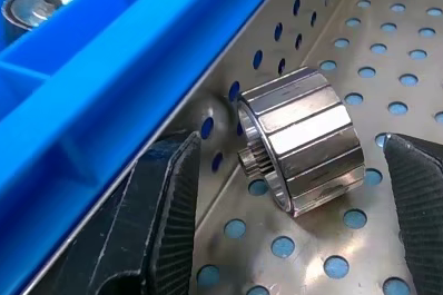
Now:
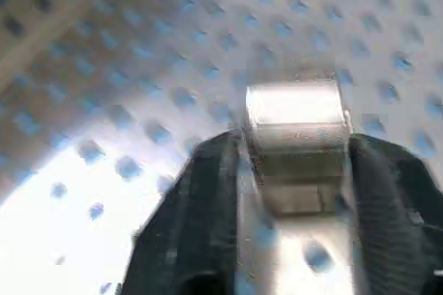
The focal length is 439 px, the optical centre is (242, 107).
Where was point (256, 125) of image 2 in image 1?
moved
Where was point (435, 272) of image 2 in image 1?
on the gripper
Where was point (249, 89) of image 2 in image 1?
moved
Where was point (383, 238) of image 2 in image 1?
on the gripper
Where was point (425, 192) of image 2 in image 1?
on the gripper
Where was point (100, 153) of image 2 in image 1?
out of view
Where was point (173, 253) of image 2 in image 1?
on the gripper
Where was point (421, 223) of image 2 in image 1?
on the gripper
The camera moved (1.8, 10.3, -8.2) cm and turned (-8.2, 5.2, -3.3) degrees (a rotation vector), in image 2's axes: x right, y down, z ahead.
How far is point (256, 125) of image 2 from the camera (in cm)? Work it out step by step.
Same point in image 1: it moved, so can't triangulate
Estimated depth ≈ 9.5 cm
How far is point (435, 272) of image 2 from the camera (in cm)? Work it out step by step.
Same point in image 1: it moves with the camera, so can't triangulate
Estimated depth ≈ 6.0 cm
